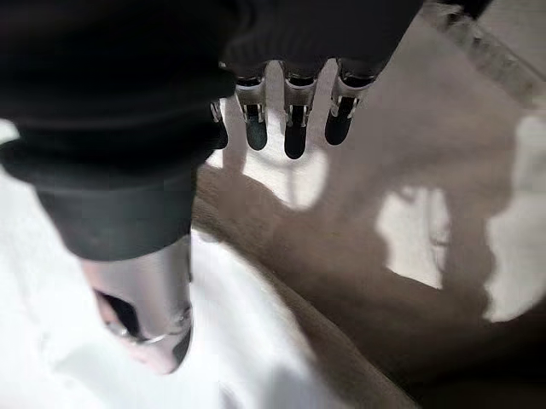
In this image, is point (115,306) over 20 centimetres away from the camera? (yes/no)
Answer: No
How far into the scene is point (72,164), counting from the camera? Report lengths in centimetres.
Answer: 6.0 centimetres
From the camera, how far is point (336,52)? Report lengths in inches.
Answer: 3.4 inches
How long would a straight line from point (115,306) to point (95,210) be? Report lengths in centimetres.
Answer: 3.8 centimetres
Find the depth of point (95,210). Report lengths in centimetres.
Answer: 6.9 centimetres
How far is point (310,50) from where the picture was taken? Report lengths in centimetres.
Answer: 8.4 centimetres
